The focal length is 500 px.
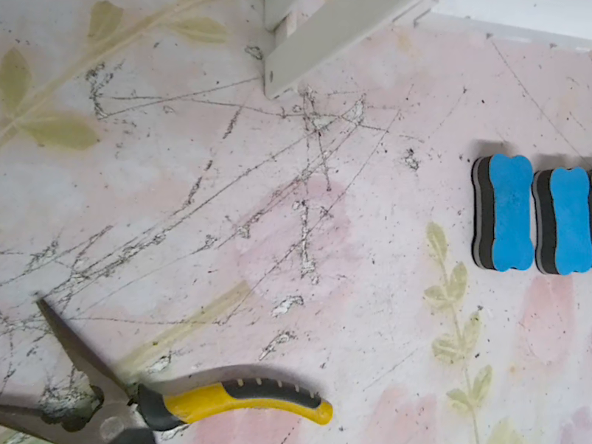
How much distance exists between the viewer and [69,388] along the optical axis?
25.2 cm

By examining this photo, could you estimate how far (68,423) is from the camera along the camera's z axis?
0.246 meters

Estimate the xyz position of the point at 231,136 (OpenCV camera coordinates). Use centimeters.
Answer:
(-3.1, -4.3, 27.0)

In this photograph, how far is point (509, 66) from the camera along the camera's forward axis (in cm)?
32.7

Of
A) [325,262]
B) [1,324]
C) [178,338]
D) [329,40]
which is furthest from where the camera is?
[325,262]

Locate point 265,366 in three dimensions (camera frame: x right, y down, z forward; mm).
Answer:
(-13, 70, 278)

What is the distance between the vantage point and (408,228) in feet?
0.995

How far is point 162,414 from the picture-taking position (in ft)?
0.821

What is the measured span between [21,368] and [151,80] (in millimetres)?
132

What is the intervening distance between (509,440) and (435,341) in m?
0.091

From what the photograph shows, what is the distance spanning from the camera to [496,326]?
32.4cm

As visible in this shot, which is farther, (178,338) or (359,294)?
(359,294)

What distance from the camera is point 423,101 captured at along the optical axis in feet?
1.002

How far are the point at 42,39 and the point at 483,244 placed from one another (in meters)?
0.258

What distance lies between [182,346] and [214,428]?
0.139 ft

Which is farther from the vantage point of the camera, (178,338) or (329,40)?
(178,338)

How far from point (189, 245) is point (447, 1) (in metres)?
0.172

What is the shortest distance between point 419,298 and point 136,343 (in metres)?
0.157

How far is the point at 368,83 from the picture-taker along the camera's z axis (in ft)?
0.962

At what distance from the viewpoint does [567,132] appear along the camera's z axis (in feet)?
1.133

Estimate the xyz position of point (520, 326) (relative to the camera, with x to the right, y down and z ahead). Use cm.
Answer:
(15.9, 6.9, 33.1)

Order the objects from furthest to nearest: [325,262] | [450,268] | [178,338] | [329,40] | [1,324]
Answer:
1. [450,268]
2. [325,262]
3. [178,338]
4. [1,324]
5. [329,40]

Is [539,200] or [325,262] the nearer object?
[325,262]
